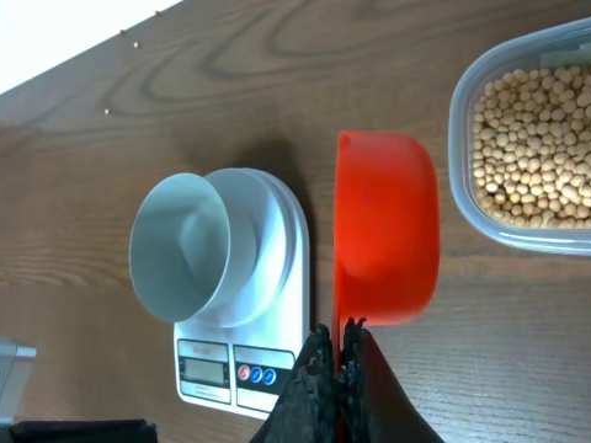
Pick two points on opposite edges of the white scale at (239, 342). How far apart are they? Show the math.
Physical span ~ 21.7 cm
Edges: (225, 410), (272, 176)
Span in pixels = sqrt((272 - 225)**2 + (410 - 176)**2) = 239 px
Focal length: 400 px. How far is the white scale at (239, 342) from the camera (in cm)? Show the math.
Depth = focal length * physical span / span in pixels = 400 * 21.7 / 239 = 36.3 cm
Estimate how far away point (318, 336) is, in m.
0.092
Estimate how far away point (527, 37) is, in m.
0.217
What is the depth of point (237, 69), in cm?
42.9
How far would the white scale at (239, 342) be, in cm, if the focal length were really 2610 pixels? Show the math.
Depth = focal length * physical span / span in pixels = 2610 * 21.7 / 239 = 237.0 cm
